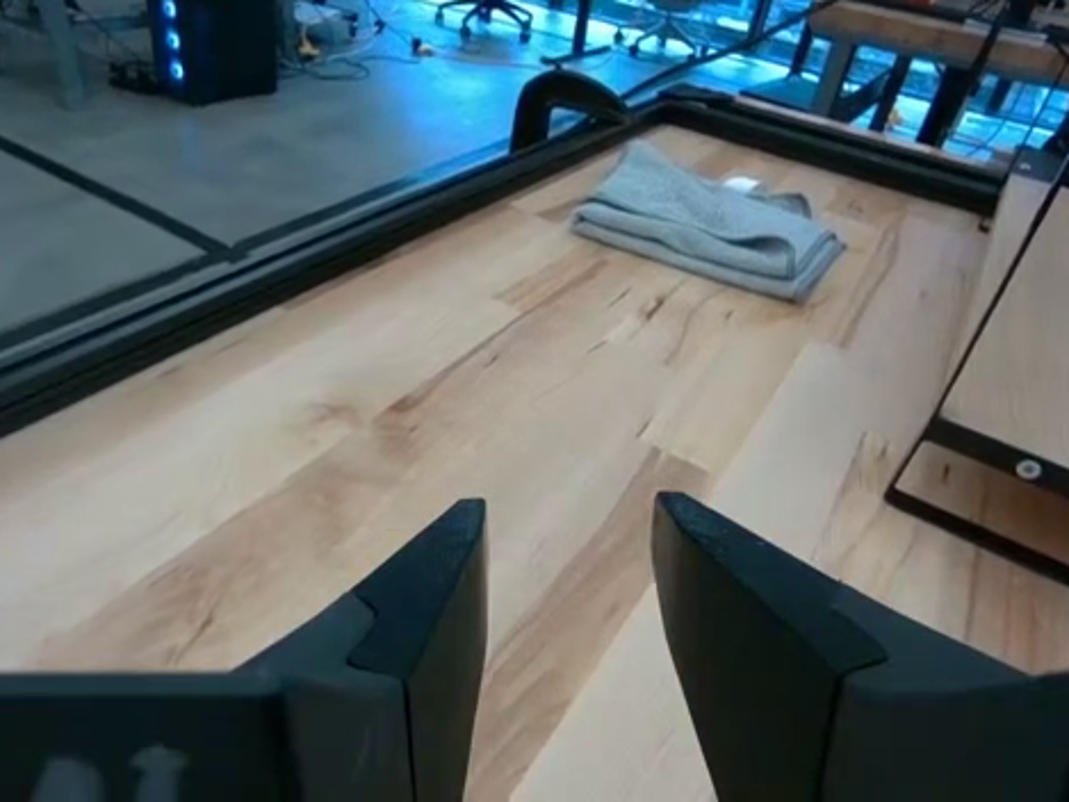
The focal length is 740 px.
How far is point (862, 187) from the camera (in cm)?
64.0
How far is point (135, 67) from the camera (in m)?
3.304
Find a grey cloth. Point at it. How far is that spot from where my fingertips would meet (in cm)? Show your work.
Where the fingertips would meet: at (568, 528), depth ≈ 11.0 cm
Grey cloth: at (748, 240), depth ≈ 46.0 cm
Ahead = object depth − fingertip depth = 46.0 − 11.0 = 35.0 cm
Right of the fingertips ≈ 14.5 cm
Down from the fingertips ≈ -11.9 cm
Straight-line distance = √(ahead² + right² + down²) = √(35.0² + 14.5² + (-11.9)²) = 39.7 cm
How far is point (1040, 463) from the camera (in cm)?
26.7
